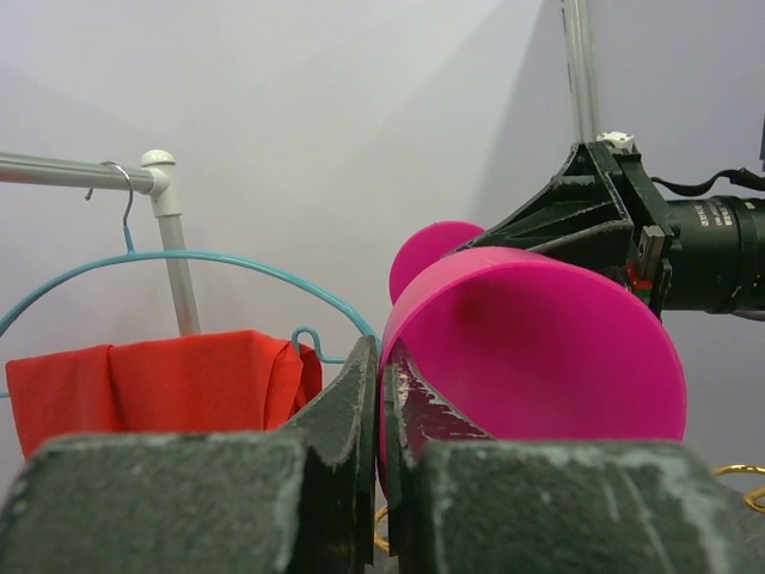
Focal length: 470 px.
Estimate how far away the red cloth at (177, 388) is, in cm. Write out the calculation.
Physical span ≈ 26.8 cm
Edges: (12, 407), (320, 372)
Apparent span = sqrt((320 - 12)^2 + (407 - 372)^2) = 310 px
Depth = focal length * physical span / apparent span = 470 * 26.8 / 310 = 40.6 cm
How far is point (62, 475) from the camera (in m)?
0.033
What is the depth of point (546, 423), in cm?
16.6
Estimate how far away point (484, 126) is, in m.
0.757
